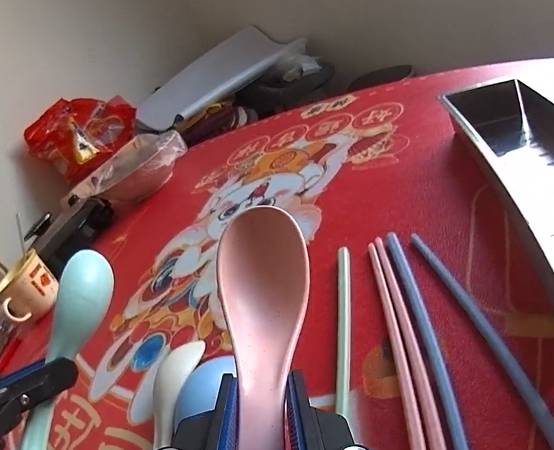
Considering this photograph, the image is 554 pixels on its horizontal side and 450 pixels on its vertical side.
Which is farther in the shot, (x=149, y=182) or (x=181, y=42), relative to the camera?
(x=181, y=42)

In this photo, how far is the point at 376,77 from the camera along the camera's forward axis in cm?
114.5

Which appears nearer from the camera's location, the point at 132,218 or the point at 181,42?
the point at 132,218

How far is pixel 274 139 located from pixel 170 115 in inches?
24.12

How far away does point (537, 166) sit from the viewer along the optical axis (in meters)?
0.243

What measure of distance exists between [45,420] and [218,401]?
14.1 centimetres

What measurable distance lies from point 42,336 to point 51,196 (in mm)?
542

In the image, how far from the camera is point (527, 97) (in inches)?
11.21

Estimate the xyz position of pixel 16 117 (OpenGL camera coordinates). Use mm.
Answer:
(-675, 324, -795)

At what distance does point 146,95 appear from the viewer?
1.145m

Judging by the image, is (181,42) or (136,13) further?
(181,42)

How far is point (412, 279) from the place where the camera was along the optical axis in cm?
20.9

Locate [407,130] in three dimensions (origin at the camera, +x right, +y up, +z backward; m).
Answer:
(0.144, 0.109, -0.392)

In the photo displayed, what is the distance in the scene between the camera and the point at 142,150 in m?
0.739

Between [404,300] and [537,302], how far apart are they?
0.259 feet

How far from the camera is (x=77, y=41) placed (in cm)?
95.4

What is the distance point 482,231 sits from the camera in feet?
0.726

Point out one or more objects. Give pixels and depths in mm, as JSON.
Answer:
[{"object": "chopsticks", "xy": [433, 346], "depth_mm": 167}, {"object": "white spoon", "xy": [173, 373], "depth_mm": 226}, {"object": "blue spoon", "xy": [205, 380], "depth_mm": 206}, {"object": "pink spoon", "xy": [263, 308], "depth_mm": 134}]
